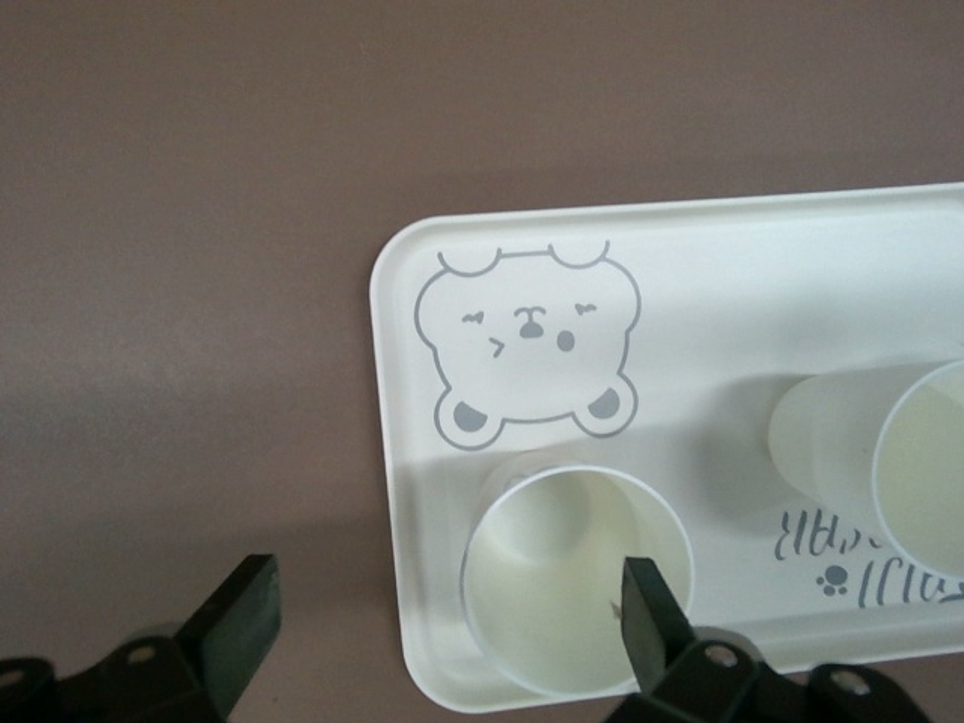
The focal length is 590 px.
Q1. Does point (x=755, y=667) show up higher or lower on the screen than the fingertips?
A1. Lower.

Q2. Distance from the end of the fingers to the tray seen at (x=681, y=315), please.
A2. 17.1 centimetres.

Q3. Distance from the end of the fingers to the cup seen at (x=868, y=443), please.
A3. 14.9 centimetres.

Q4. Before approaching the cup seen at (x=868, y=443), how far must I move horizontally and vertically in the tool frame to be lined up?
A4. Right: 14.0 centimetres / up: 3.3 centimetres.

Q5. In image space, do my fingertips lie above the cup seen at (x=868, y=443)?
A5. No.

